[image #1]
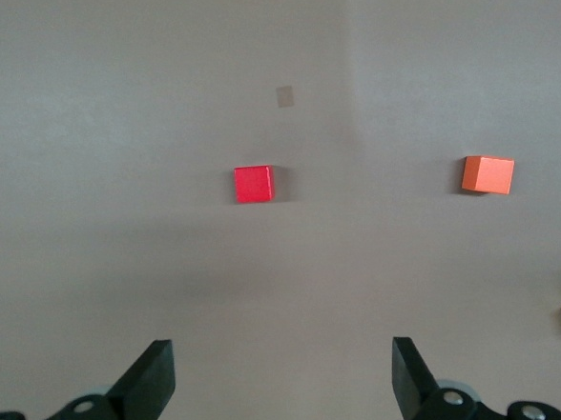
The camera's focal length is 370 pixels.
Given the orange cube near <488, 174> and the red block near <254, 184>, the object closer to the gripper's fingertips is the red block.
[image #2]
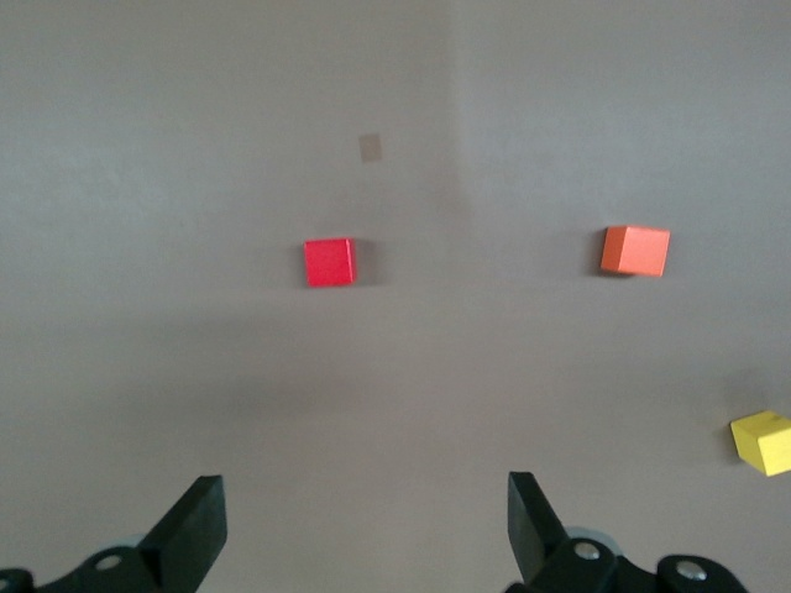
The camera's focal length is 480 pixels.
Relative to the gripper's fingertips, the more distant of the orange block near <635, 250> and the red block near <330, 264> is the orange block.
